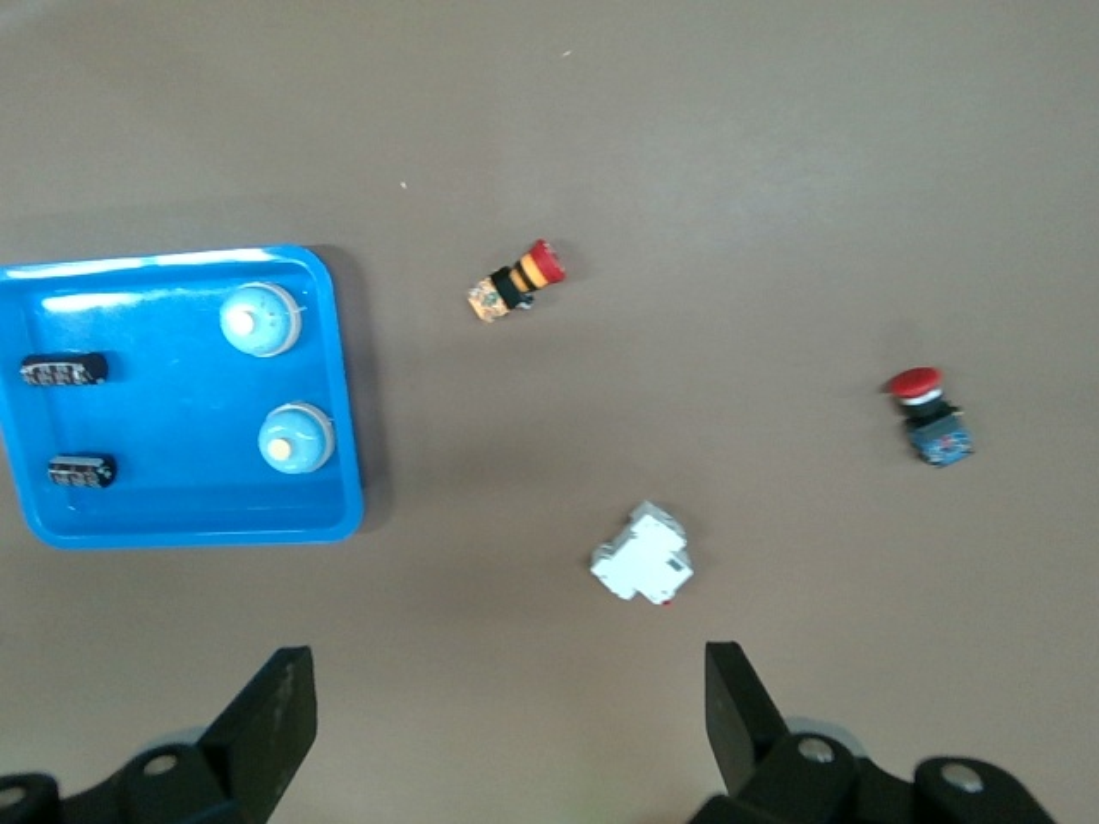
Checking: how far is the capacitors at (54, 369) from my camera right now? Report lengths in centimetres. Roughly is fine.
58 cm.
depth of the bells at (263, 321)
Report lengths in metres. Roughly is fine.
0.55 m.
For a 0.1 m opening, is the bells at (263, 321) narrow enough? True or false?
True.
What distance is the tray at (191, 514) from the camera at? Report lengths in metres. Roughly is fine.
0.63 m.
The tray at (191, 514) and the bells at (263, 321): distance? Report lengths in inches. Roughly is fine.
9 in.
